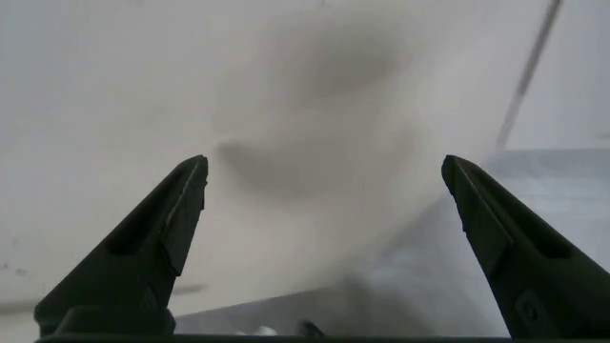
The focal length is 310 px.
Operator: How far is pixel (457, 310) from where the picture was taken?
(a) 1.37 meters
(b) 2.97 meters
(c) 0.63 meters
(d) 0.29 meters
Robot: c
Operator: How far is pixel (602, 195) from where the picture was taken?
(a) 0.15 meters
(b) 0.29 meters
(c) 0.58 meters
Robot: c
Operator: How far is pixel (601, 159) from where the picture was taken?
(a) 1.01 meters
(b) 0.59 meters
(c) 1.74 meters
Robot: b
Operator: How far is pixel (481, 313) from where the picture was taken?
(a) 0.61 meters
(b) 1.26 meters
Robot: a
